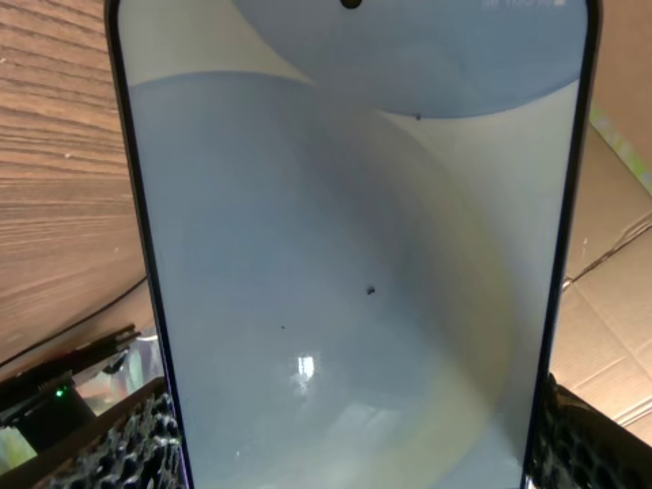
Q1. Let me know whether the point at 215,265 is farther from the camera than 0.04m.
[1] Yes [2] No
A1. [1] Yes

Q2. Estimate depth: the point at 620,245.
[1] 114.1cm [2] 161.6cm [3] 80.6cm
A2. [3] 80.6cm

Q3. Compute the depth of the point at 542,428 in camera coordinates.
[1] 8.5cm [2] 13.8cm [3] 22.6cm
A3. [1] 8.5cm

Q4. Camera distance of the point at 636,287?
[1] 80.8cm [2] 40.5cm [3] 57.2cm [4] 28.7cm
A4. [1] 80.8cm

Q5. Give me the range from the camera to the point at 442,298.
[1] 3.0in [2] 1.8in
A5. [1] 3.0in

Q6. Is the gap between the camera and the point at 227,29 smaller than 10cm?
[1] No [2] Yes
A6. [2] Yes

